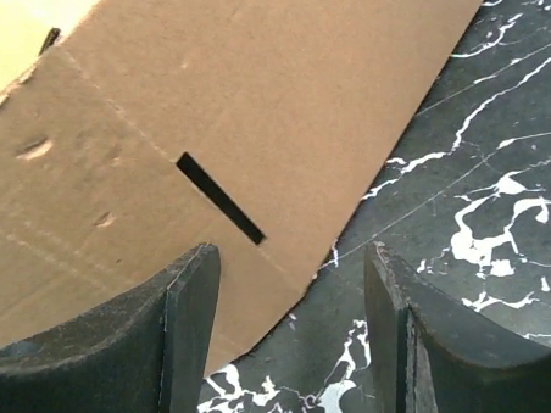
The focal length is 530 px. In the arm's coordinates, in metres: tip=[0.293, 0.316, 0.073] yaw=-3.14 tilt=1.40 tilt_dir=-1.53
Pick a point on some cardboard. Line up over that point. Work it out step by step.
Cardboard: at (255, 15)
Where the gripper would land: (326, 312)
Error right in the image: about 0.003 m
Error up in the image: about 0.044 m
Image right, in the arm's axes = (cos(yaw), sin(yaw)) = (cos(-3.14), sin(-3.14)) = (-1.000, -0.002)
Image up, in the arm's axes = (-sin(yaw), cos(yaw)) = (0.002, -1.000)
Move = error right * image right + error up * image up = 0.003 * (-1.000, -0.002) + 0.044 * (0.002, -1.000) = (-0.003, -0.044) m
Goal = tip + move = (0.293, 0.316) + (-0.003, -0.044) = (0.290, 0.272) m
Distance to move = sqrt((-0.003)^2 + (-0.044)^2) = 0.044 m
Lined up to begin with (within 0.02 m)? 0.044 >= 0.02, so no
